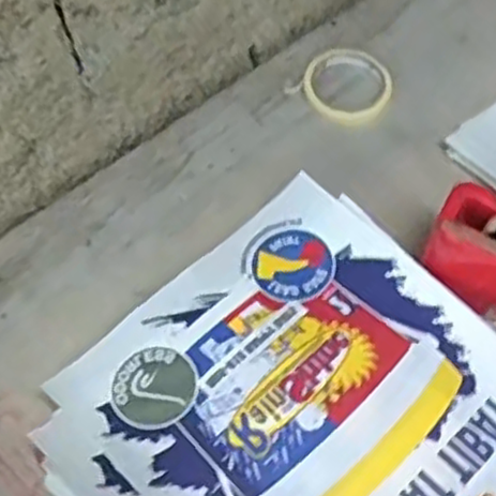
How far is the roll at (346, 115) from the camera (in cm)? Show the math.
Edges: (301, 87), (393, 87)
Actual size ~ 10.0 cm
Size in pixels = 393 - 301 = 92 px
Focal length ~ 760 px
Depth = focal length * actual size / size in pixels = 760 * 10.0 / 92 = 82.6 cm
